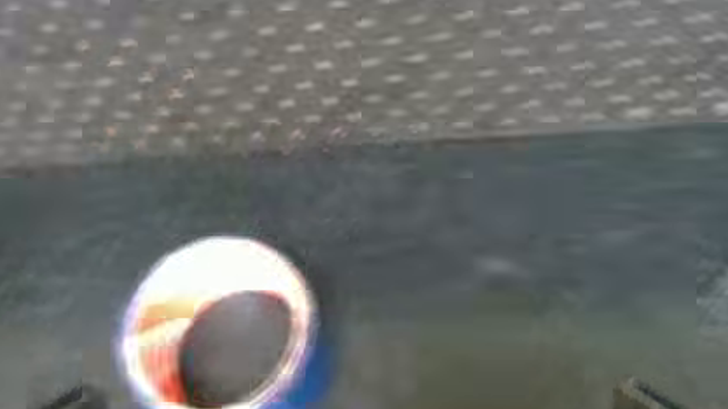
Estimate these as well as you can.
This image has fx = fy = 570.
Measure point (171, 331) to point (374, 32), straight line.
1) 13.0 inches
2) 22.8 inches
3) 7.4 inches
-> 3
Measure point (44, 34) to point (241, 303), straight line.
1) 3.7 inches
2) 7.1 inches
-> 2
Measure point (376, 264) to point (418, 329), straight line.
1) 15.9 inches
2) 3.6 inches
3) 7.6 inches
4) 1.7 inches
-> 4
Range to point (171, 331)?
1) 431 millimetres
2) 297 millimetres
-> 2
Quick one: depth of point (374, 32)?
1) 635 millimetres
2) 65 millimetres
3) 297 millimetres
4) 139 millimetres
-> 3
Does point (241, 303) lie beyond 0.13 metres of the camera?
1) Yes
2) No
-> 1
